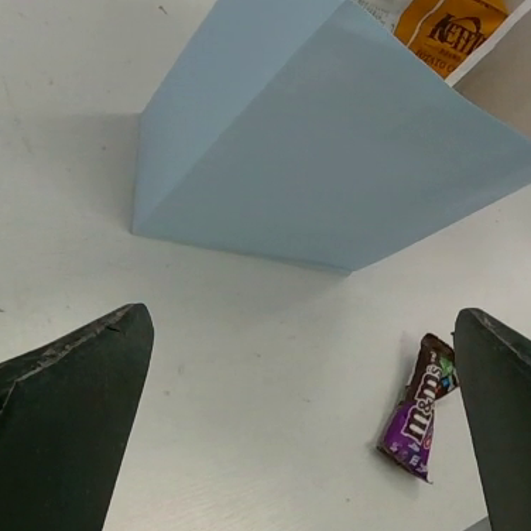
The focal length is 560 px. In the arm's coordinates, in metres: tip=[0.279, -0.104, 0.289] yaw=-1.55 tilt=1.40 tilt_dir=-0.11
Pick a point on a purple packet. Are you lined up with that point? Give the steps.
Purple packet: pixel (407, 435)
Where the gripper would land if lowered vertically: (64, 442)
Gap right in the picture ≈ 0.273 m
Gap up in the picture ≈ 0.027 m
Picture right, in the arm's axes = (cos(yaw), sin(yaw)) = (cos(-1.55), sin(-1.55)) = (0.021, -1.000)
Picture up, in the arm's axes = (-sin(yaw), cos(yaw)) = (1.000, 0.021)
Move = gap right × picture right + gap up × picture up = 0.273 × (0.021, -1.000) + 0.027 × (1.000, 0.021) = (0.033, -0.272) m
Target = tip + move = (0.279, -0.104) + (0.033, -0.272) = (0.312, -0.376) m
Length of the move = √(0.033² + (-0.272)²) = 0.274 m
Lined up (within 0.02 m)? 0.274 ≥ 0.02, so no
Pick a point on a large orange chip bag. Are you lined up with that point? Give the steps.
Large orange chip bag: pixel (435, 3)
Where the gripper would land if lowered vertically: (64, 442)
Gap right in the picture ≈ 0.116 m
Gap up in the picture ≈ 0.242 m
Picture right, in the arm's axes = (cos(yaw), sin(yaw)) = (cos(-1.55), sin(-1.55)) = (0.021, -1.000)
Picture up, in the arm's axes = (-sin(yaw), cos(yaw)) = (1.000, 0.021)
Move = gap right × picture right + gap up × picture up = 0.116 × (0.021, -1.000) + 0.242 × (1.000, 0.021) = (0.244, -0.111) m
Target = tip + move = (0.279, -0.104) + (0.244, -0.111) = (0.523, -0.215) m
Length of the move = √(0.244² + (-0.111)²) = 0.268 m
Lined up (within 0.02 m)? 0.268 ≥ 0.02, so no
